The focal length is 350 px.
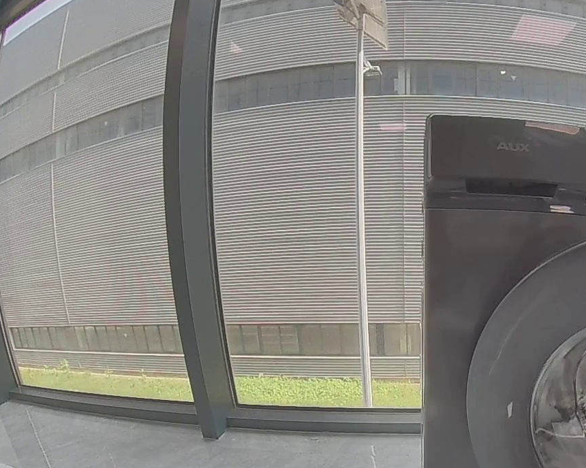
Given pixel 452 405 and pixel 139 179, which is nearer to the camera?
pixel 452 405

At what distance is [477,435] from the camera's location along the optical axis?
375 millimetres

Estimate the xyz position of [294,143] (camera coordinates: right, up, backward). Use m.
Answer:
(-0.004, 0.289, -1.191)

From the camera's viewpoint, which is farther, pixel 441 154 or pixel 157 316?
pixel 157 316

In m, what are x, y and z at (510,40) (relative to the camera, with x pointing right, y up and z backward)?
(0.612, 0.657, -0.949)

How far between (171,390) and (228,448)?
0.420 m

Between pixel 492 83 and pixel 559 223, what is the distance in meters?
0.803

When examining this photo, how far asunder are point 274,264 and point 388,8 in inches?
35.91

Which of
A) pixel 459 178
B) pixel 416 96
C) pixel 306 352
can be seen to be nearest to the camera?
pixel 459 178

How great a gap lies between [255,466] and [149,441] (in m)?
0.482

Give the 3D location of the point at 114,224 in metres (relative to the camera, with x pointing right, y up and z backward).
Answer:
(-0.705, 0.063, -1.446)

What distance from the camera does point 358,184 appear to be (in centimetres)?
111.2

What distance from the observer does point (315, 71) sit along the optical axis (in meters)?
1.162

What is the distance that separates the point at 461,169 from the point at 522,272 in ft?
0.507

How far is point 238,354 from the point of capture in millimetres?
1281

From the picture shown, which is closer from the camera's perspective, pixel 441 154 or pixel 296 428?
pixel 441 154

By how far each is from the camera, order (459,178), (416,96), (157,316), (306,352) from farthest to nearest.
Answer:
(157,316), (306,352), (416,96), (459,178)

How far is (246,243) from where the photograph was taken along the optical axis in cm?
125.3

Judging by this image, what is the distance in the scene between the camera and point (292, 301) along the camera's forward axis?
1.203m

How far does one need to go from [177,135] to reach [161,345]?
77.7 cm

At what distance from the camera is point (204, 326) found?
120.2cm

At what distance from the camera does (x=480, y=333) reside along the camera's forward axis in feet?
1.322

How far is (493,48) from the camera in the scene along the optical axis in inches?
38.10
